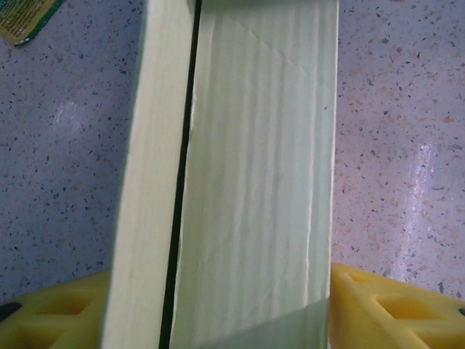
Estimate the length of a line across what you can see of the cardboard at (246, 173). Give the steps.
Actual size ≈ 3.7 cm
Edges: (187, 171), (331, 176)
Size in the image = √((331 - 187)² + (176 - 171)²) = 144 px
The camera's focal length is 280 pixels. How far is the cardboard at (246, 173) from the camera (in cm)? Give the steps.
Distance from the camera = focal length × actual size / size in the image = 280 × 3.7 / 144 = 7.2 cm
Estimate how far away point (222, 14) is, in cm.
8.0
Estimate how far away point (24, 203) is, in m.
0.196
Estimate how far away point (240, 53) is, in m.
0.078
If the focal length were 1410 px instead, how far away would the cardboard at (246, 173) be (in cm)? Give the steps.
Distance from the camera = focal length × actual size / size in the image = 1410 × 3.7 / 144 = 36.2 cm
